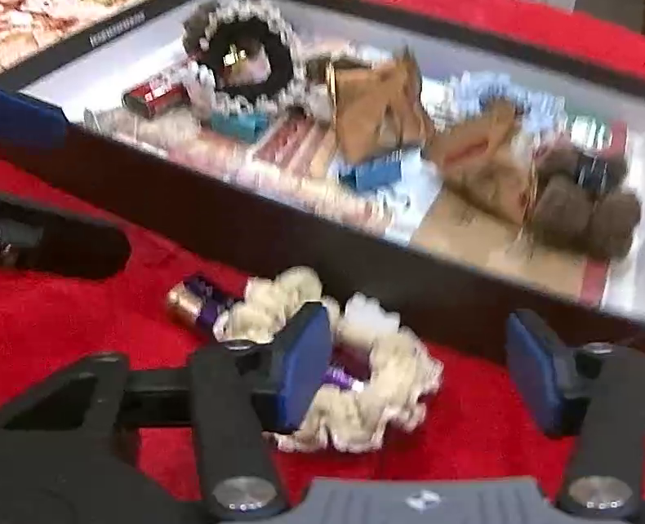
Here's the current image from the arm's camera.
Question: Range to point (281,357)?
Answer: 0.101 metres, roughly.

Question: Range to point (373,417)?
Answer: 0.175 metres, roughly.

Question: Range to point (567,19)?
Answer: 0.489 metres, roughly.

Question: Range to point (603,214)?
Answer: 0.230 metres, roughly.

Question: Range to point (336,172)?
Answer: 0.285 metres, roughly.

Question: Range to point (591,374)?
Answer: 0.093 metres, roughly.

